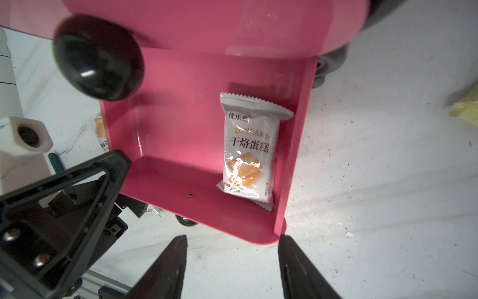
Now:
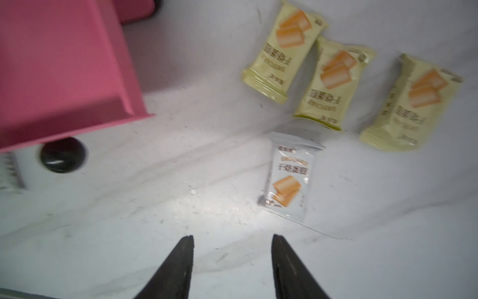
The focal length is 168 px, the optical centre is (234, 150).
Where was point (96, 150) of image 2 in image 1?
hidden
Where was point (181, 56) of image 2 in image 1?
[360, 90]
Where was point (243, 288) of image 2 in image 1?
out of view
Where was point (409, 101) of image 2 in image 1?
out of view
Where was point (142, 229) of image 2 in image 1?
hidden
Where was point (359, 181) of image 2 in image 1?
out of view
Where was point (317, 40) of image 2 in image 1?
out of view
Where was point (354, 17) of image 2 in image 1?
out of view
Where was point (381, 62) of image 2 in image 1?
out of view
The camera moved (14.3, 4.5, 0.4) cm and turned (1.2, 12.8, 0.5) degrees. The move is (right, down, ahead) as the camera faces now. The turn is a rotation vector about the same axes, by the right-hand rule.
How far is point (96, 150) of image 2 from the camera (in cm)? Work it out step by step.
Match in image 1: hidden, so can't triangulate
Estimated depth ≈ 21.5 cm
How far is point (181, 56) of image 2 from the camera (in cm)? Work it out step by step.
Match in image 1: (360, 90)
Lens distortion: small, but non-square pixels can throw off triangulation
Estimated depth ≈ 18.6 cm
